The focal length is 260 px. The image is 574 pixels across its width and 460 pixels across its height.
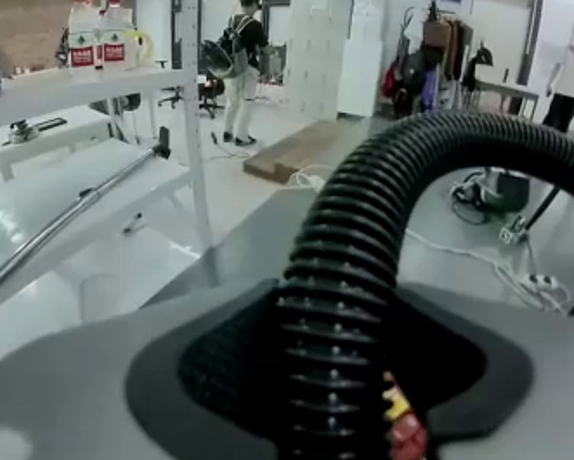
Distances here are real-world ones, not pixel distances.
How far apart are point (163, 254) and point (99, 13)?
1.053m

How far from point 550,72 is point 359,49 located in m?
2.872

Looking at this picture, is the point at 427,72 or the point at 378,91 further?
the point at 378,91

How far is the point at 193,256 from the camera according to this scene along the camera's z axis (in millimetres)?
1292

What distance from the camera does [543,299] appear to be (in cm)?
87.1

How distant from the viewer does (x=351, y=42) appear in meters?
2.760

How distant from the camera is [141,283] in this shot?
1.142 metres

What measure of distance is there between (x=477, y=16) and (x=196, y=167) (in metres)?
4.076

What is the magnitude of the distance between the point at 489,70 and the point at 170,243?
3.503 m

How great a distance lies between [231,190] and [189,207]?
1.285ft

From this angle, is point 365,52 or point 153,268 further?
point 365,52

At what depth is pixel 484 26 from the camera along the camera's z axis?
2.212 metres

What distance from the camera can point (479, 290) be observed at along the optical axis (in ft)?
3.231

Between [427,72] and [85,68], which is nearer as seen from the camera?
[85,68]

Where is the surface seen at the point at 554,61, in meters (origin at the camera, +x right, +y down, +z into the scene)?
(3.721, -2.069, 1.978)

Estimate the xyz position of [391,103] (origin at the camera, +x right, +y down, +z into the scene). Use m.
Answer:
(1.472, -1.750, 3.195)

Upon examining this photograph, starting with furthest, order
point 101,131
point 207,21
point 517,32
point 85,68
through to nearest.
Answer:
point 207,21 → point 517,32 → point 101,131 → point 85,68

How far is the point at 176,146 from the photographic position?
2.795 meters

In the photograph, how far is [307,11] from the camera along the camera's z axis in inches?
109.78

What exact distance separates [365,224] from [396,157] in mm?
35

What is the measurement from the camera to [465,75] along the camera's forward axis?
7.934 feet

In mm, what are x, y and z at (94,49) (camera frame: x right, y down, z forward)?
(-559, -448, 535)

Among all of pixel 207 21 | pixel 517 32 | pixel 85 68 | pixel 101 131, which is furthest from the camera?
pixel 207 21
